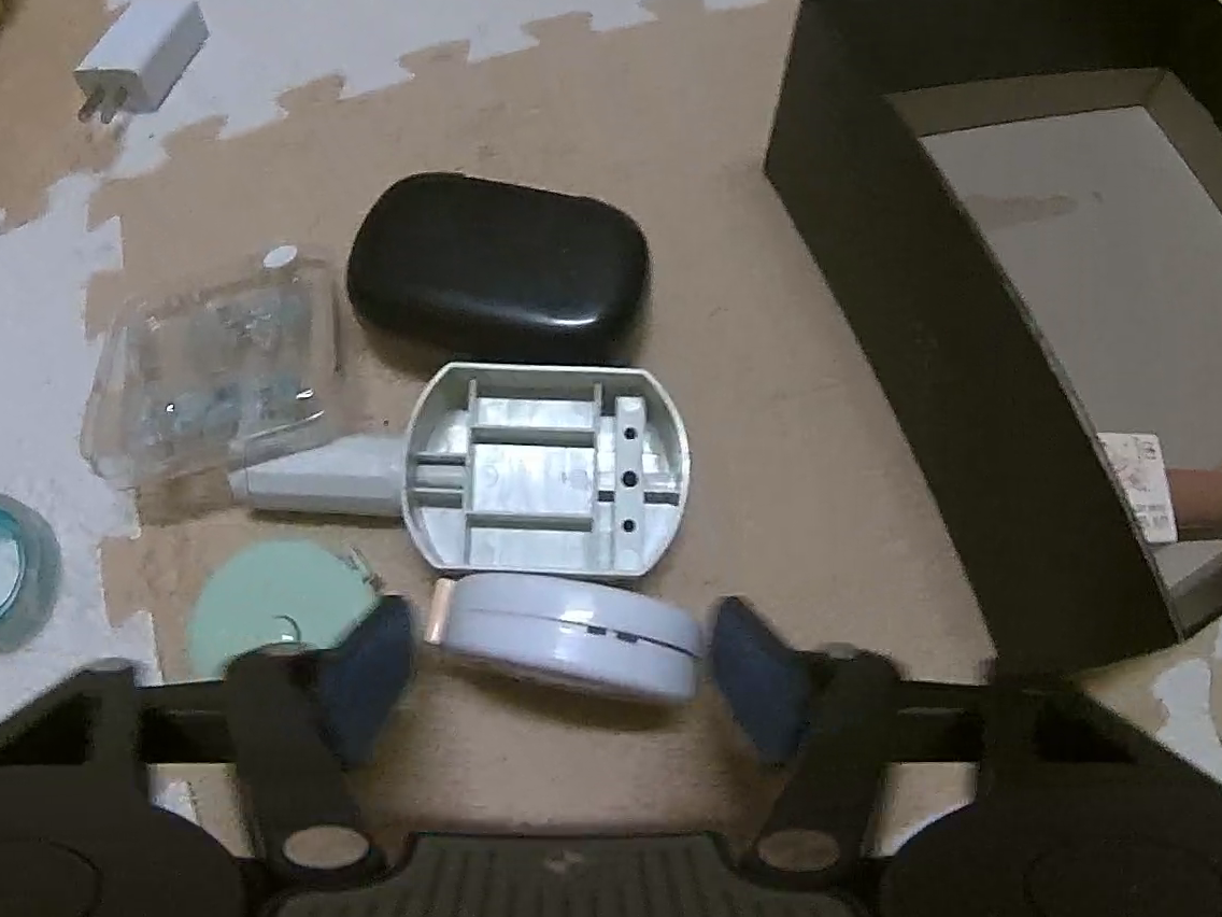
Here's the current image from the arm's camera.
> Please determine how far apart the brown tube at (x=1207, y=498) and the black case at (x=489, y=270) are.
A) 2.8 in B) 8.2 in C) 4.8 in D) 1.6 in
B
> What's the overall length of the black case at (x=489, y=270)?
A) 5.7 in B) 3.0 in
B
